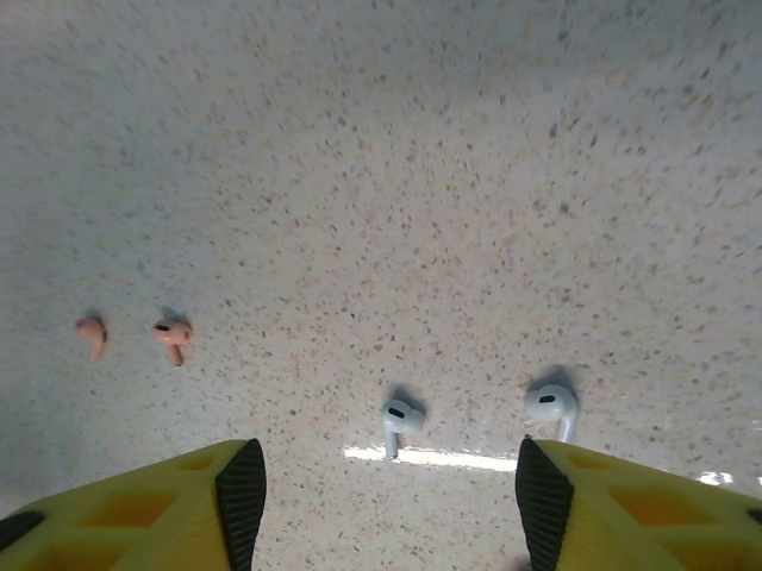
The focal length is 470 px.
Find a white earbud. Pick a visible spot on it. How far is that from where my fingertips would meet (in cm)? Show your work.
Where the fingertips would meet: pixel (389, 463), depth ≈ 9.3 cm
White earbud: pixel (549, 403), depth ≈ 19.4 cm
Ahead = object depth - fingertip depth = 19.4 - 9.3 = 10.1 cm
Right of the fingertips ≈ 6.8 cm
Down from the fingertips ≈ 1.3 cm
Total distance = √(ahead² + right² + down²) = √(10.1² + 6.8² + 1.3²) = 12.2 cm
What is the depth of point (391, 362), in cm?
23.8
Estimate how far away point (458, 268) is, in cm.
21.5
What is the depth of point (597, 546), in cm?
6.0
